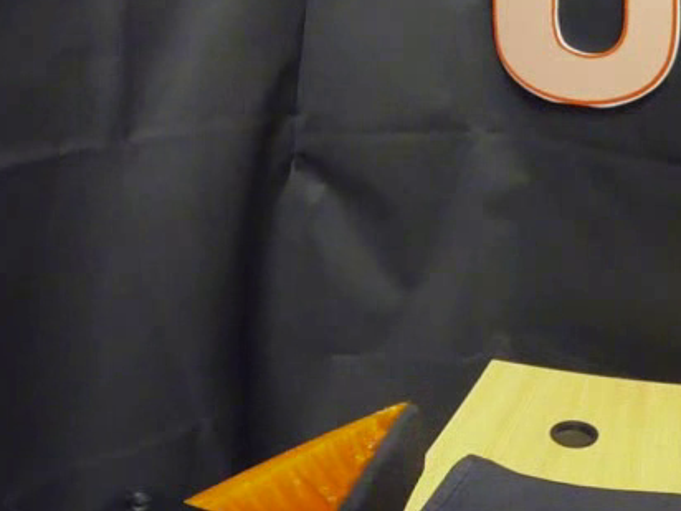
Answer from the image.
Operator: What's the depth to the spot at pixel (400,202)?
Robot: 32.7 in
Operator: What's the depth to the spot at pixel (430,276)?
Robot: 33.2 in
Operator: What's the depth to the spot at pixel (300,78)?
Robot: 33.5 in
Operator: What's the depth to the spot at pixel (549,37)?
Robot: 24.9 in
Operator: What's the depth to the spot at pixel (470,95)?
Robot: 29.0 in
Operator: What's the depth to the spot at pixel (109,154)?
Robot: 25.1 in
